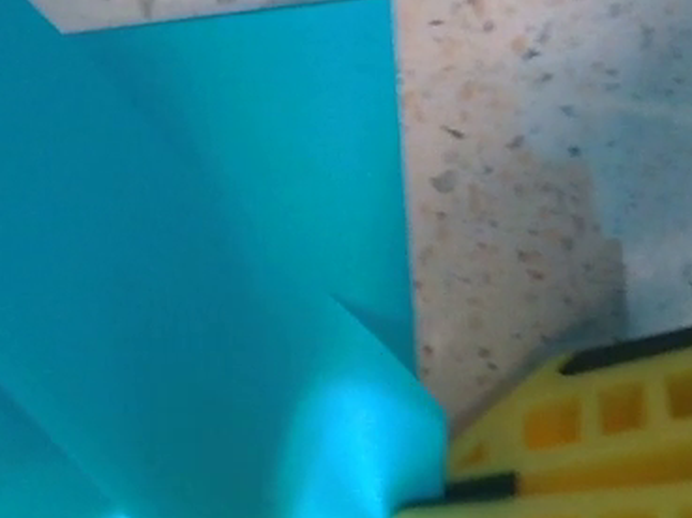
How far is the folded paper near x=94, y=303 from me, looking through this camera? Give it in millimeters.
Approximately 85 millimeters
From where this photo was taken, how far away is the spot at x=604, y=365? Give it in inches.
Approximately 4.8 inches
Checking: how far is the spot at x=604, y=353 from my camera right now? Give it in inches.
Approximately 4.9 inches
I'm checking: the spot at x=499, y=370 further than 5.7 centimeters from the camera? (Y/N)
Y
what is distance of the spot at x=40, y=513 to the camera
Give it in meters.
Approximately 0.089 meters
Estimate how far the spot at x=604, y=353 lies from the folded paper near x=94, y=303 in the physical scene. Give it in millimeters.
Approximately 84 millimeters
